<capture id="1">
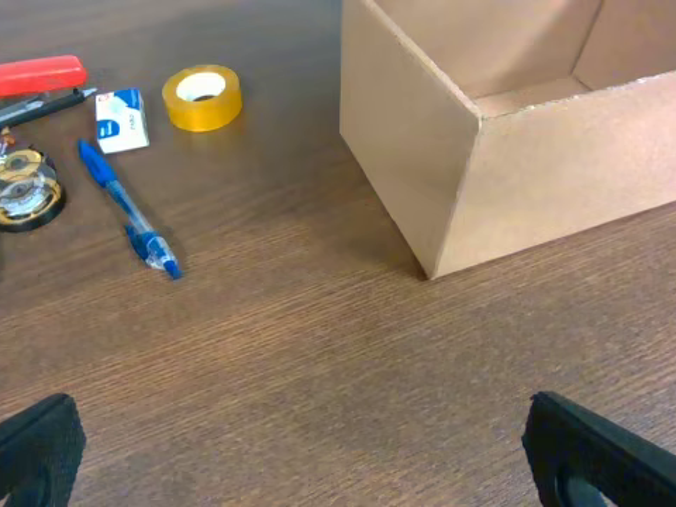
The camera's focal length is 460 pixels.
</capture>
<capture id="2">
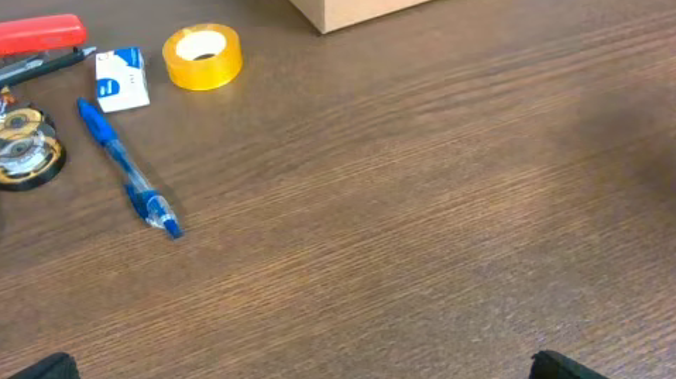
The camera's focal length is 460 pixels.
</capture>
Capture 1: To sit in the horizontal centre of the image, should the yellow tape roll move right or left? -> right
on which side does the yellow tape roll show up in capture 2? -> left
